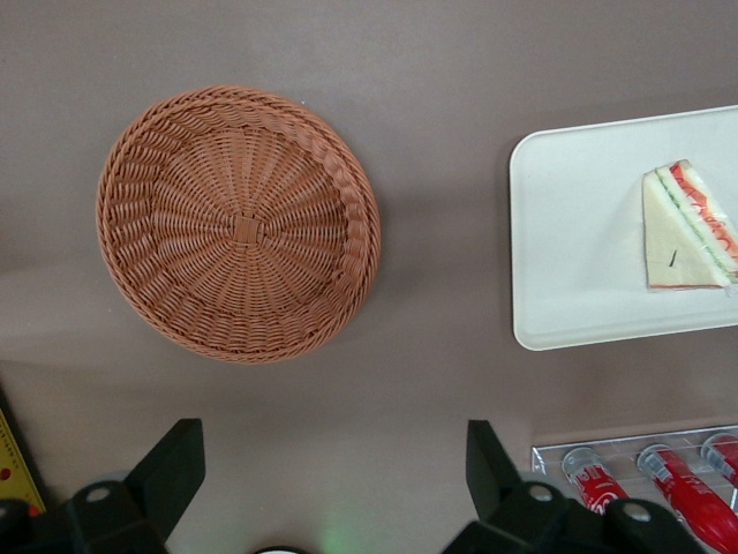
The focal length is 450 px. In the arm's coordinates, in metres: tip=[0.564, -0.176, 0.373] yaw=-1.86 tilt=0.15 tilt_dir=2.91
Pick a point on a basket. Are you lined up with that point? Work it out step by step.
Basket: at (239, 216)
Where the gripper would land: (356, 235)
Error right in the image ~ -0.128 m
Error up in the image ~ 0.019 m
Image right, in the arm's axes = (cos(yaw), sin(yaw)) = (cos(-1.86), sin(-1.86)) = (-0.285, -0.958)
Image up, in the arm's axes = (-sin(yaw), cos(yaw)) = (0.958, -0.285)
Move = error right * image right + error up * image up = -0.128 * (-0.285, -0.958) + 0.019 * (0.958, -0.285) = (0.055, 0.117) m
New position = tip + move = (0.564, -0.176) + (0.055, 0.117) = (0.619, -0.059) m
Distance to move = sqrt(0.055**2 + 0.117**2) = 0.129 m
Lined up (within 0.02 m)? 0.129 >= 0.02, so no
